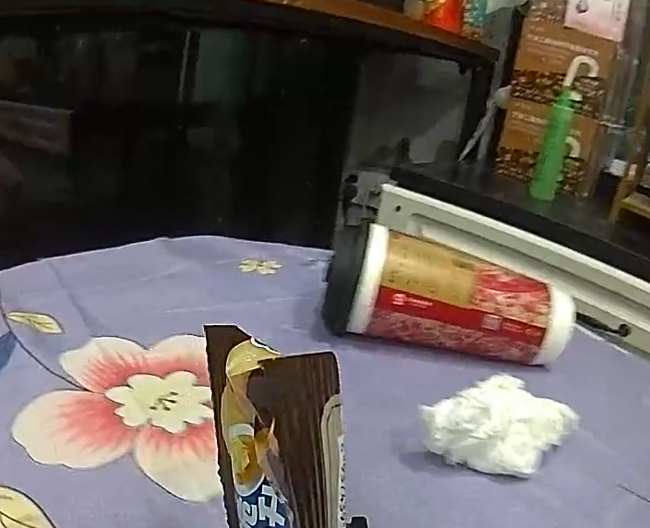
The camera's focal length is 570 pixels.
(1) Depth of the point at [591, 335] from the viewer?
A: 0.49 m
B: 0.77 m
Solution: A
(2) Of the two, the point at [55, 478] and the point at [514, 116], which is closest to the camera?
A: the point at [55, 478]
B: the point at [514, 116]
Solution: A
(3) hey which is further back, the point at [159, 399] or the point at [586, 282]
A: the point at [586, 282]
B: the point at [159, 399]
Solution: A
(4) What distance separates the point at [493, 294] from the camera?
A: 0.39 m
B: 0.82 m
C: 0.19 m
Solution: A
